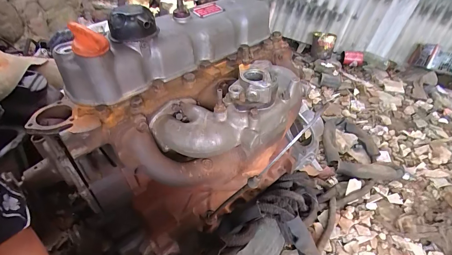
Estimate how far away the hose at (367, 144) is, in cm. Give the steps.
Opposite edges: (326, 119), (391, 180)
True size: about 40.3 cm
Size in the image = sqrt((391 - 326)^2 + (180 - 119)^2) = 89 px
Focal length: about 280 px
Depth = focal length * true size / size in the image = 280 * 40.3 / 89 = 126.8 cm
